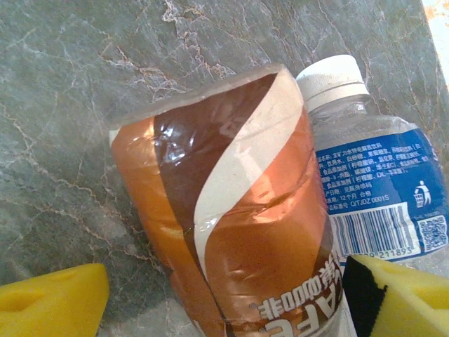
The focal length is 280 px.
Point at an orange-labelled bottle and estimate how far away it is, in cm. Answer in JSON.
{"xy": [232, 210], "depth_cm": 6.6}
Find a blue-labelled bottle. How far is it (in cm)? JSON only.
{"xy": [379, 189], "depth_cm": 9.9}
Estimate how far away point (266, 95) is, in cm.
6.5
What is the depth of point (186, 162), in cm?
6.4
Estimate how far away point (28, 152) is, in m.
0.09
